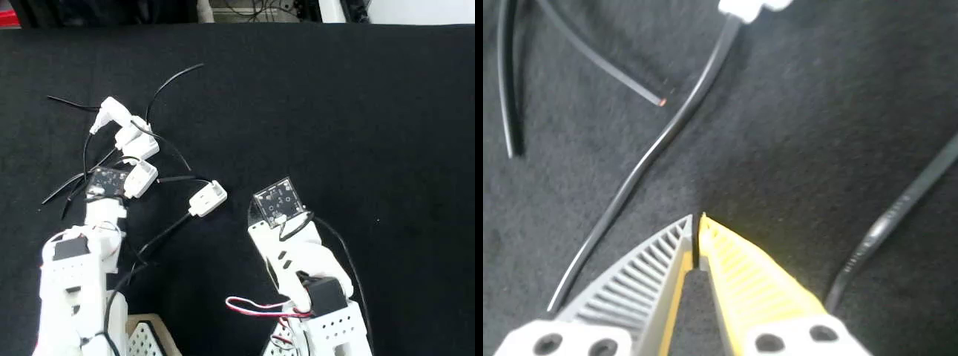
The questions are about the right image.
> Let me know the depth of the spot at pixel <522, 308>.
Around 144 millimeters
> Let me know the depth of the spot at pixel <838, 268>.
Around 124 millimeters
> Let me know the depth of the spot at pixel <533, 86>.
Around 126 millimeters
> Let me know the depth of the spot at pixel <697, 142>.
Around 122 millimeters
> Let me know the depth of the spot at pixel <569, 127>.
Around 127 millimeters
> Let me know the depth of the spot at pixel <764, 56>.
Around 114 millimeters
